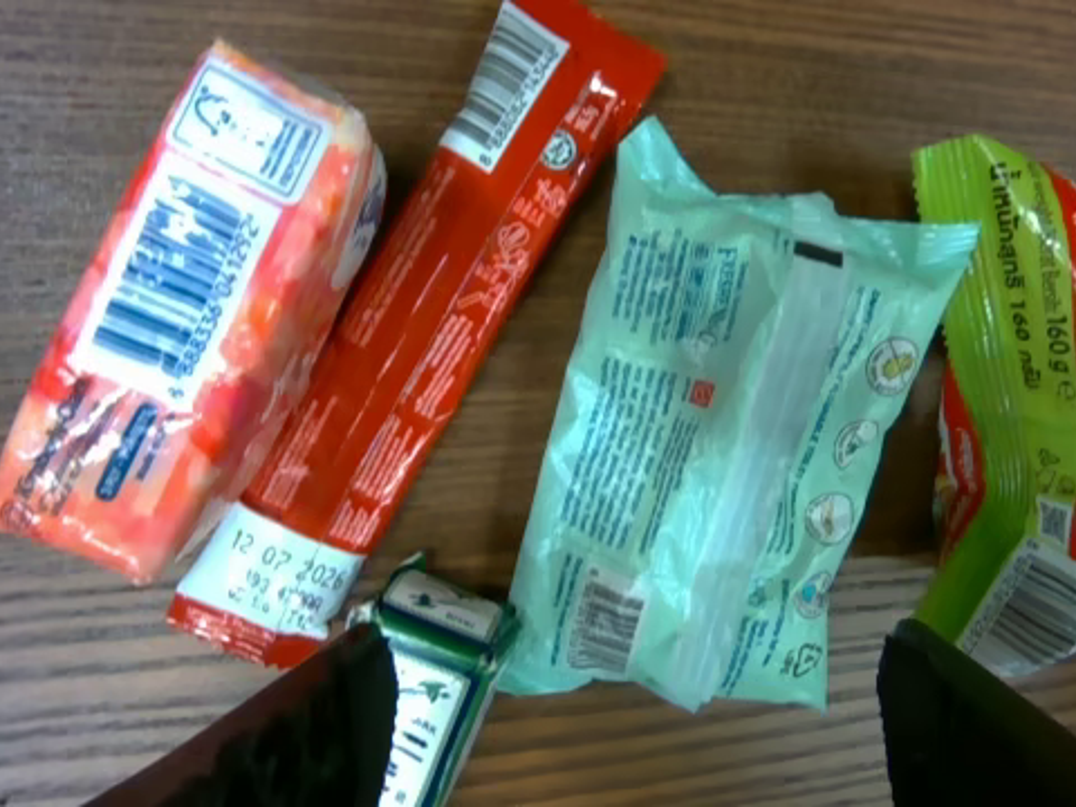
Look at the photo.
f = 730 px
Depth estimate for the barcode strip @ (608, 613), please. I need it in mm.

Approx. 159 mm.

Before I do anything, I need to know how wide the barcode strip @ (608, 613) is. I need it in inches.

Approx. 0.5 in.

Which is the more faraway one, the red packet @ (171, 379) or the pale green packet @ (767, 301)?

The pale green packet.

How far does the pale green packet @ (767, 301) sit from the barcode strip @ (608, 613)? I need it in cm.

Approx. 7.5 cm.

